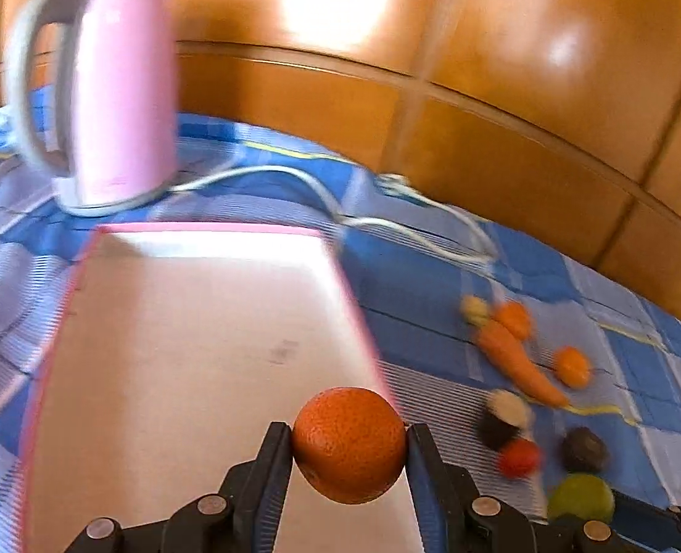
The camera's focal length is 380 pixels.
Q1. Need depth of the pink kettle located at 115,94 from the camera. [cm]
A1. About 26.9 cm

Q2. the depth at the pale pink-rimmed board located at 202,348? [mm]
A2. About 225 mm

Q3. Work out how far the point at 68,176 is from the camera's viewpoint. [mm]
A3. About 286 mm

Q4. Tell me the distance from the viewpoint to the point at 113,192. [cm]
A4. About 31.7 cm

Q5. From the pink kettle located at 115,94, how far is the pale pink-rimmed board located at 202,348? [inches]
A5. About 9.7 in

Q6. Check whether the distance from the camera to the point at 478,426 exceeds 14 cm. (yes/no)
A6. Yes

